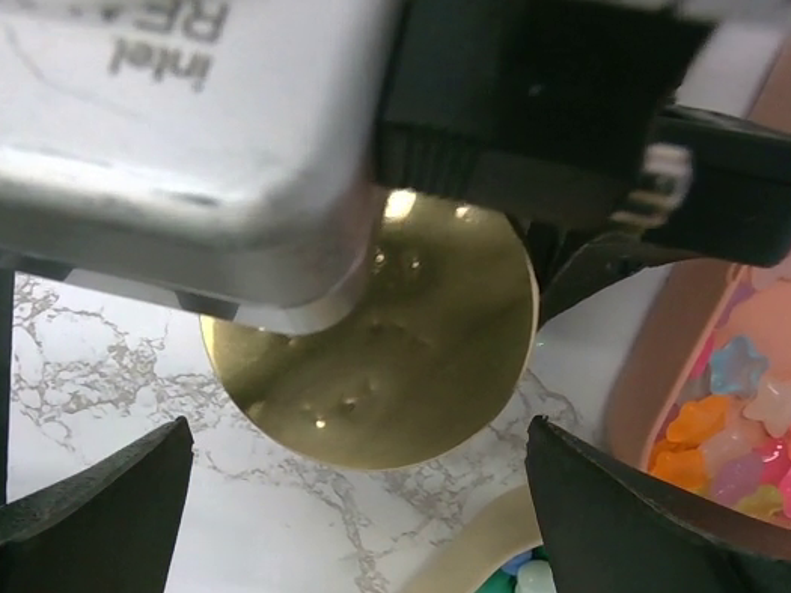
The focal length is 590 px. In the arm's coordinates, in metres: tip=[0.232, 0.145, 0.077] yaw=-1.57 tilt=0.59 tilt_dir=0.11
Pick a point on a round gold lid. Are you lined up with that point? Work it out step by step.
Round gold lid: at (386, 390)
Going straight down, the gripper lands at: (358, 441)
Error right in the picture: about 0.007 m
Error up in the picture: about 0.014 m
Picture right, in the arm's axes = (cos(yaw), sin(yaw)) = (cos(-1.57), sin(-1.57)) = (0.001, -1.000)
Picture up, in the arm's axes = (-sin(yaw), cos(yaw)) = (1.000, 0.001)
Move = error right * picture right + error up * picture up = 0.007 * (0.001, -1.000) + 0.014 * (1.000, 0.001) = (0.014, -0.007) m
Goal = tip + move = (0.232, 0.145) + (0.014, -0.007) = (0.246, 0.138) m
Length of the move = sqrt(0.014^2 + (-0.007)^2) = 0.016 m
Lined up (within 0.02 m)? 0.016 < 0.02, so yes
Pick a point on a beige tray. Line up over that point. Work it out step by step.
Beige tray: at (503, 533)
Going straight down, the gripper lands at: (358, 441)
Error right in the picture: about 0.045 m
Error up in the picture: about -0.049 m
Picture right, in the arm's axes = (cos(yaw), sin(yaw)) = (cos(-1.57), sin(-1.57)) = (0.001, -1.000)
Picture up, in the arm's axes = (-sin(yaw), cos(yaw)) = (1.000, 0.001)
Move = error right * picture right + error up * picture up = 0.045 * (0.001, -1.000) + (-0.049) * (1.000, 0.001) = (-0.049, -0.045) m
Goal = tip + move = (0.232, 0.145) + (-0.049, -0.045) = (0.183, 0.100) m
Length of the move = sqrt((-0.049)^2 + (-0.045)^2) = 0.067 m
Lined up already (within 0.02 m)? 0.067 >= 0.02, so no
